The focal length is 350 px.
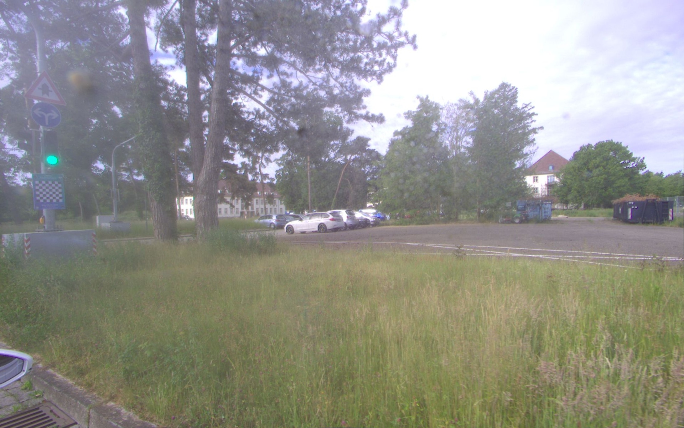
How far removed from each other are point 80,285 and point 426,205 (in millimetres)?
24383

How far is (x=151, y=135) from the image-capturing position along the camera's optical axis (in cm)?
1136

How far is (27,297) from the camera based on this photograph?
5221 millimetres

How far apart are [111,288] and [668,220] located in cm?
3124

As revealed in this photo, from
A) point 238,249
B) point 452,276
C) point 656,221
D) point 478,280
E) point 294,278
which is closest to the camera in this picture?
point 478,280

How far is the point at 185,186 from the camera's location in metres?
78.0

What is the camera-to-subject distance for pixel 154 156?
37.1 feet

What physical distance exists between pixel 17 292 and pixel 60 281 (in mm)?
583

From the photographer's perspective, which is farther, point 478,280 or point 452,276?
point 452,276

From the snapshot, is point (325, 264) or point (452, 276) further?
point (325, 264)

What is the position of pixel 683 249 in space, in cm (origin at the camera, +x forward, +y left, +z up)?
(1075, -1049, -84)

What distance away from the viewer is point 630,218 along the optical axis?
24407mm

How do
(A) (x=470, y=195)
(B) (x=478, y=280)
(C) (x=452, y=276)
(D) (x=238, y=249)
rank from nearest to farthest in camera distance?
(B) (x=478, y=280) < (C) (x=452, y=276) < (D) (x=238, y=249) < (A) (x=470, y=195)

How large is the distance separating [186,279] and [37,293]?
199cm

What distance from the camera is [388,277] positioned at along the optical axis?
5.84 m

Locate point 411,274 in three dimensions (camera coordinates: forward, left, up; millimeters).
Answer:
(5889, -1158, -871)

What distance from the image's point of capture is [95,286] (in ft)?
18.8

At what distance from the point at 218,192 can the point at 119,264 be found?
4750 mm

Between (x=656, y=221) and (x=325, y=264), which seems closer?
(x=325, y=264)

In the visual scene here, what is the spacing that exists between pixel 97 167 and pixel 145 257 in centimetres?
3740

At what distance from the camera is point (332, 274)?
20.5 feet

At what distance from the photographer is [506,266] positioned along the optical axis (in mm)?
6256

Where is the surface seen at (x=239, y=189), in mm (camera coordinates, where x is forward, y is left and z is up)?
(42500, 12495, 3605)
